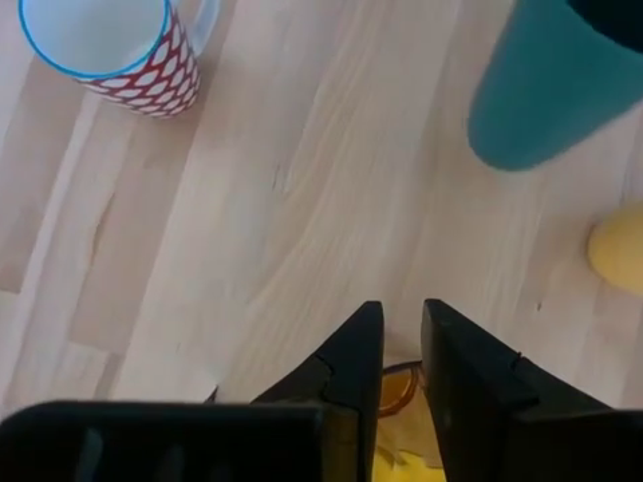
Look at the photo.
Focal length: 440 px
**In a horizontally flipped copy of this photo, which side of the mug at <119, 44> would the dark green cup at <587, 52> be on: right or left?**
left

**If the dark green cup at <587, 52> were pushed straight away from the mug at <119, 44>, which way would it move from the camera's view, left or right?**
right

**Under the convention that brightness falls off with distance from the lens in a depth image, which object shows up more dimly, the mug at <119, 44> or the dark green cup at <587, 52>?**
the mug

